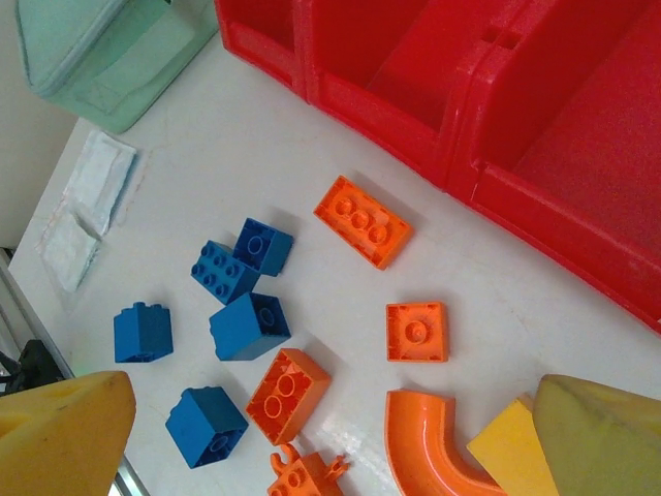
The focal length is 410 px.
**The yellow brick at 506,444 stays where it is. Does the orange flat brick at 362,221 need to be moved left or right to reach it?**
right

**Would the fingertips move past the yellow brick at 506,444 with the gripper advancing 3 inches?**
yes

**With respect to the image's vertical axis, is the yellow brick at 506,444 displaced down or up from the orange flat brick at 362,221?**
down

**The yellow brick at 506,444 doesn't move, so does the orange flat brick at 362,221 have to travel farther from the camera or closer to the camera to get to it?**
closer

